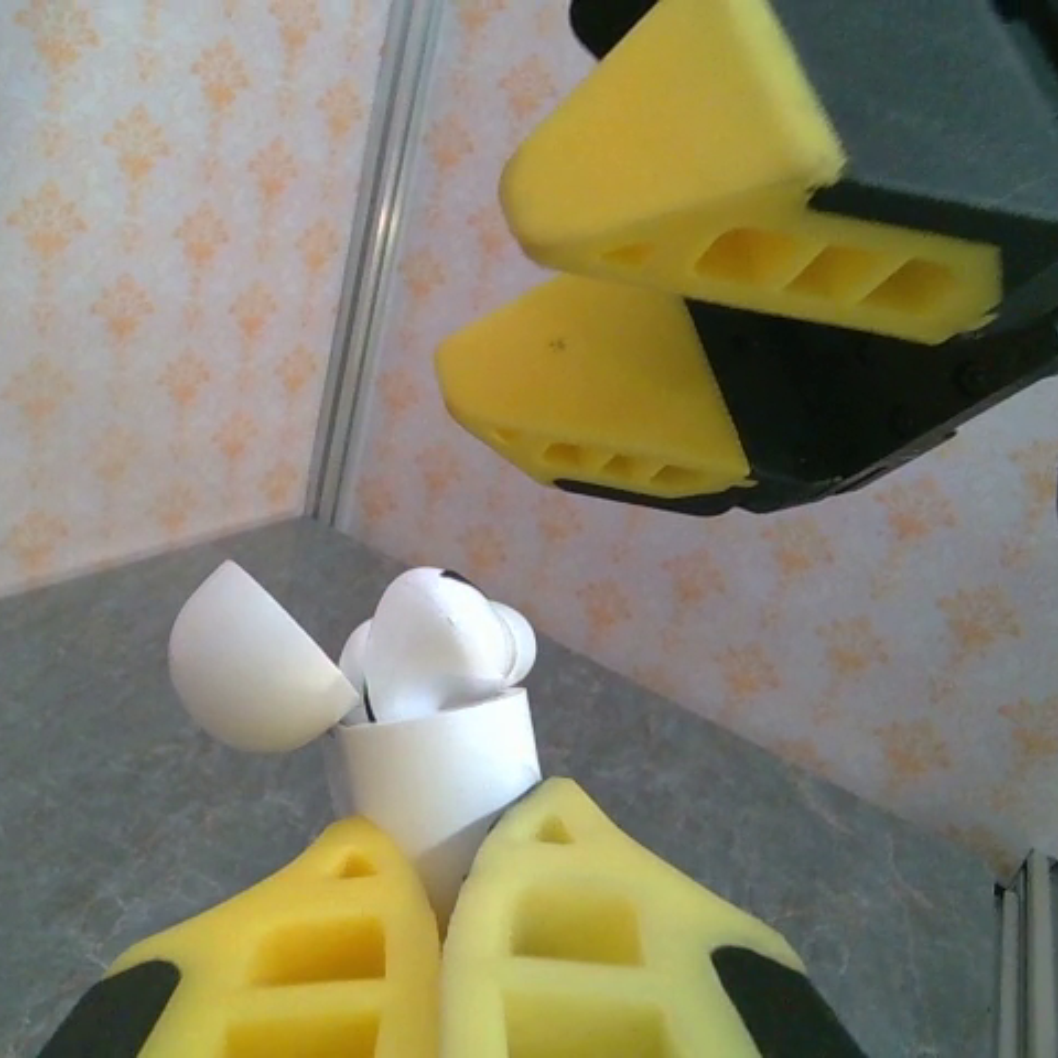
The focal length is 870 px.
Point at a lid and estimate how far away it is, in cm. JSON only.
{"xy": [254, 655], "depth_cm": 8.4}
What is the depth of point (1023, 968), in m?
0.550
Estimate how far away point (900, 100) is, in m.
0.097
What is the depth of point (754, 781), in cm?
67.3
